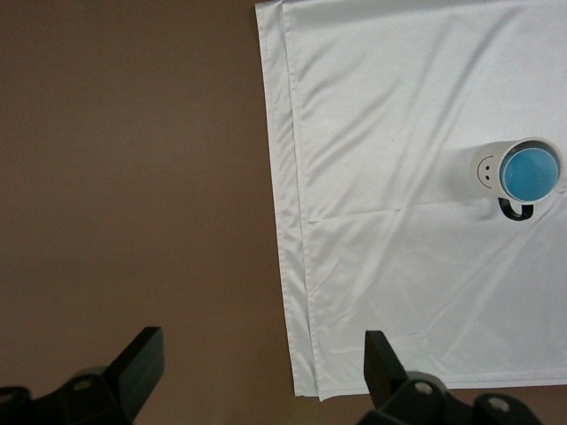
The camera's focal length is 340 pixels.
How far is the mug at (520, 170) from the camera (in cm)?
48.3
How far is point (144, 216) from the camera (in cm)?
59.1
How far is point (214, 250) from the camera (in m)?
0.600
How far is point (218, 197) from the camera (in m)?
0.583
